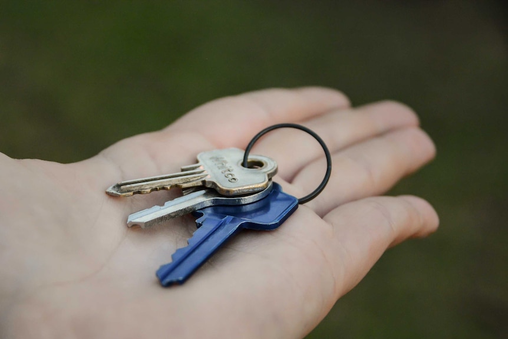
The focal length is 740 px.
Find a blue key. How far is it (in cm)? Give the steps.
Location: (224, 230)
Endpoints: (156, 273), (288, 194)
Apparent size = √((288 - 156)² + (273 - 194)²) = 154 px
Actual size ≈ 4.3 cm
Distance = focal length × actual size / apparent size = 740 × 4.3 / 154 = 20.7 cm
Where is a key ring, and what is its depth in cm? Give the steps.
Location: (316, 137)
Endpoints: (259, 132), (329, 178)
Apparent size = √((329 - 259)² + (178 - 132)²) = 84 px
Actual size ≈ 2.6 cm
Distance = focal length × actual size / apparent size = 740 × 2.6 / 84 = 22.9 cm
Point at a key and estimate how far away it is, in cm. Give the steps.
Location: (208, 175)
Endpoints: (106, 190), (276, 167)
Apparent size = √((276 - 106)² + (190 - 167)²) = 172 px
Actual size ≈ 5.1 cm
Distance = focal length × actual size / apparent size = 740 × 5.1 / 172 = 21.9 cm
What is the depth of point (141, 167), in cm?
23.2
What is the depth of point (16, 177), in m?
0.200
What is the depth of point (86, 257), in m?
0.192
